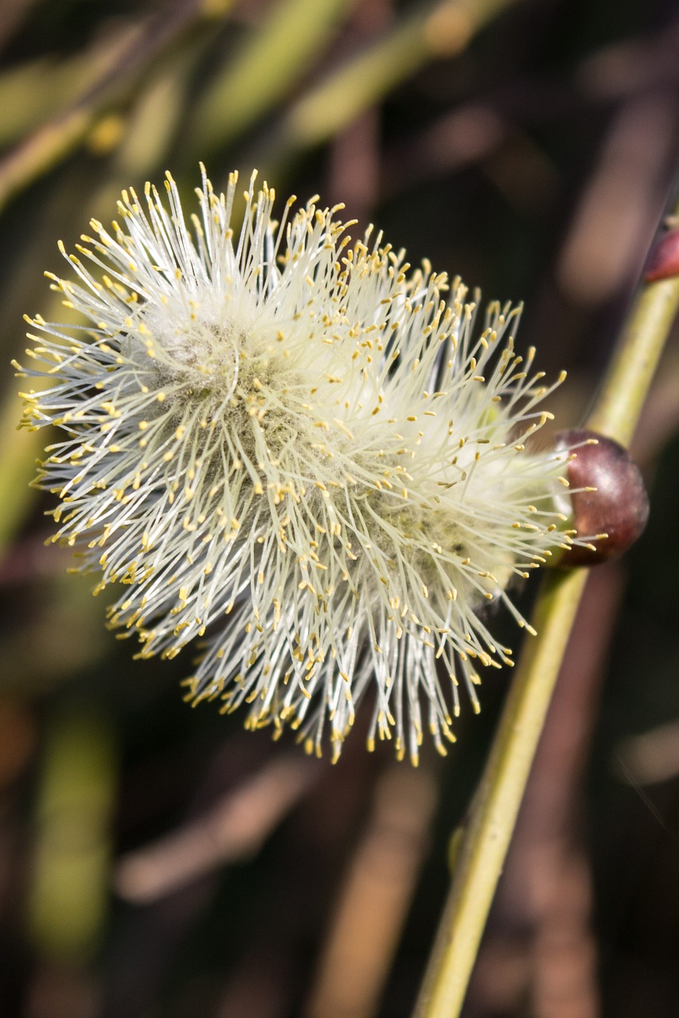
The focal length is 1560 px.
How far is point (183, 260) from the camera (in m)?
0.07
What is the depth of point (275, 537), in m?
0.07
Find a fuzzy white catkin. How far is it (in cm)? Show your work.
Pixel: (294, 460)
Opposite edges: (98, 224), (478, 705)
Apparent span = √((478 − 98)² + (705 − 224)²) = 613 px
True span ≈ 2.8 cm
Distance = focal length × true span ÷ apparent span = 1560 × 2.8 ÷ 613 = 7.1 cm
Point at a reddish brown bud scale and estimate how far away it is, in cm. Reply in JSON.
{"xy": [606, 499], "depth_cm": 7.2}
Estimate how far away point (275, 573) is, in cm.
7.2
